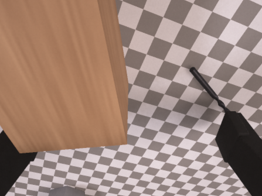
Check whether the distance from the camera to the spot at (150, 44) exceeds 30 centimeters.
No.
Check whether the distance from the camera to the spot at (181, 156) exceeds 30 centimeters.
No.
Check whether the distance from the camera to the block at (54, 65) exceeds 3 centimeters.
Yes.
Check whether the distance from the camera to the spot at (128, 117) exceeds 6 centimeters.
Yes.
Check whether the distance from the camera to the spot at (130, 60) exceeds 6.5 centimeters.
Yes.
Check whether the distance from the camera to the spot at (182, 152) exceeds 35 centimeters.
No.
